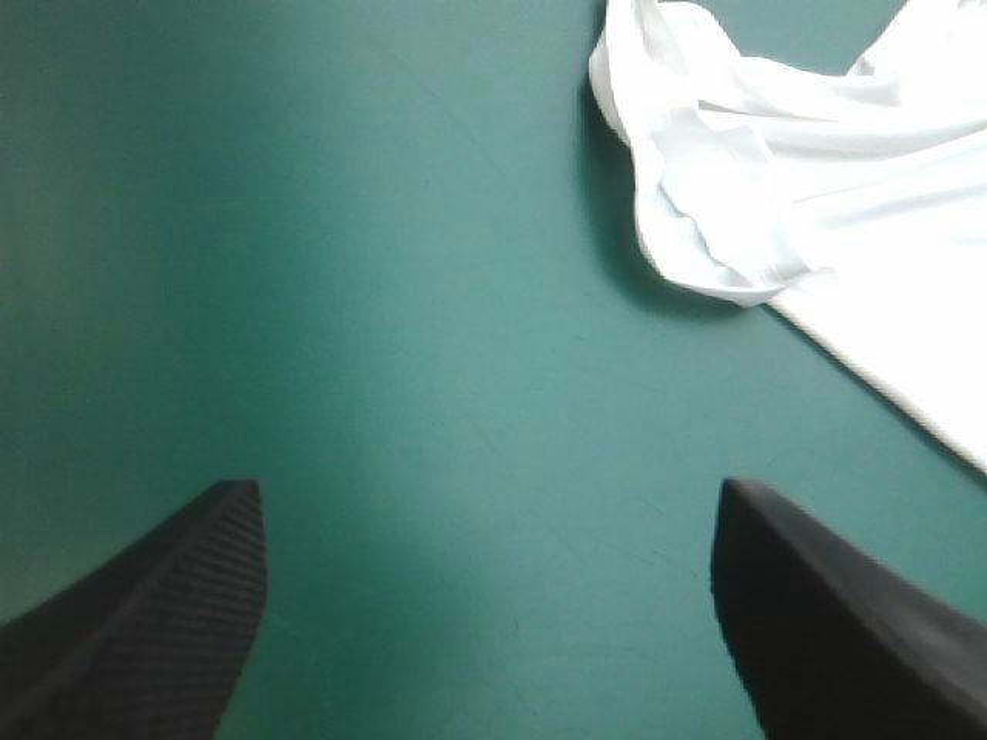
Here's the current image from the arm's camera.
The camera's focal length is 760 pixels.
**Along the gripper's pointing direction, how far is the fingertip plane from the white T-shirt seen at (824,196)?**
Something like 30.2 centimeters.

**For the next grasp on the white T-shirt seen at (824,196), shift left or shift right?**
Looks like right.

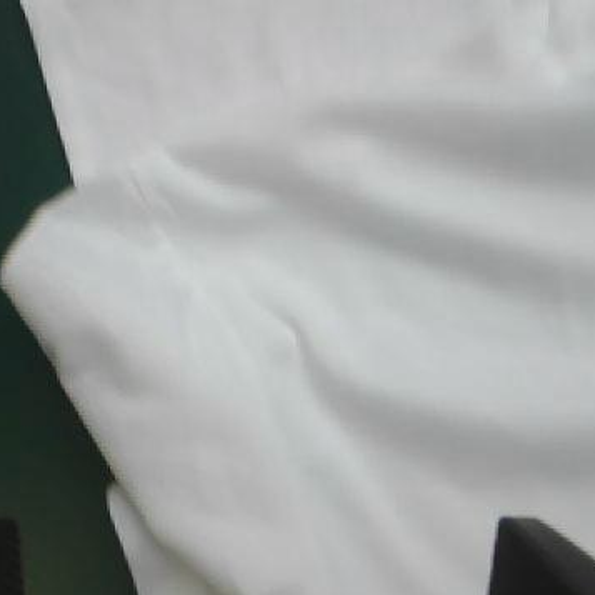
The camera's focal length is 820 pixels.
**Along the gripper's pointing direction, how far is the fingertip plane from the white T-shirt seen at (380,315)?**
Something like 17.2 centimeters.

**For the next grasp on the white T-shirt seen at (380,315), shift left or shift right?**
Looks like right.

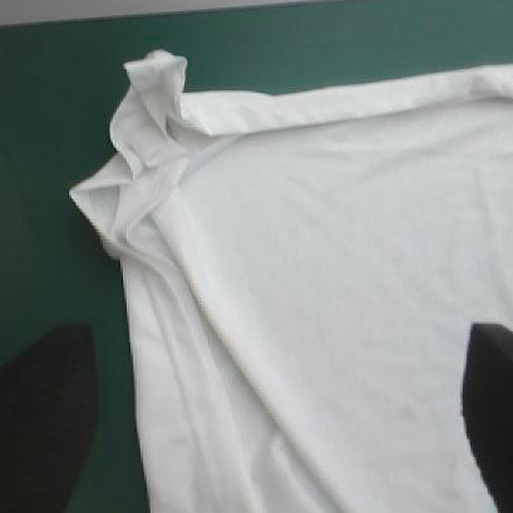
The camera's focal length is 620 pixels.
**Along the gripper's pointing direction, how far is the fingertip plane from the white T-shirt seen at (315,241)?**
Something like 32.8 centimeters.

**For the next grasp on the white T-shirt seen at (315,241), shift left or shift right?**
Looks like right.

